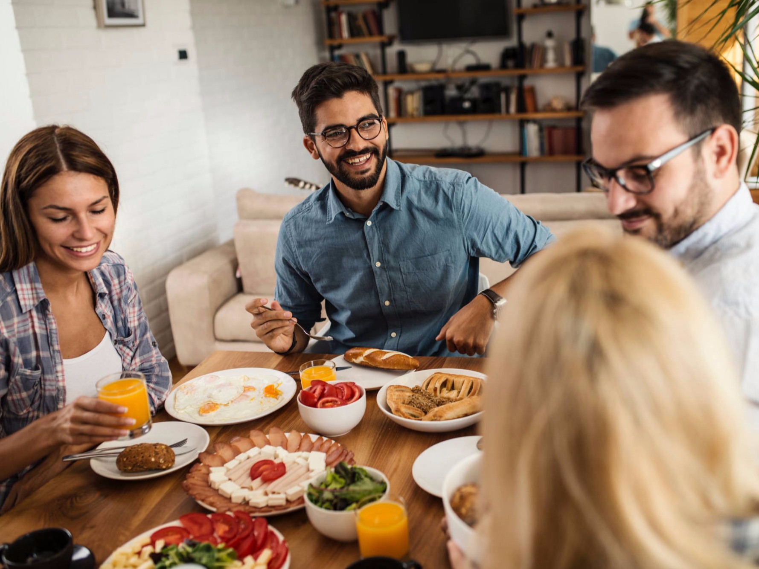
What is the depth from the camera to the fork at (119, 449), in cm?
131.8
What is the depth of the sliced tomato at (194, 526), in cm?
105.9
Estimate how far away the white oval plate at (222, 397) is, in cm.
160.5
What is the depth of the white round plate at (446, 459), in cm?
124.2
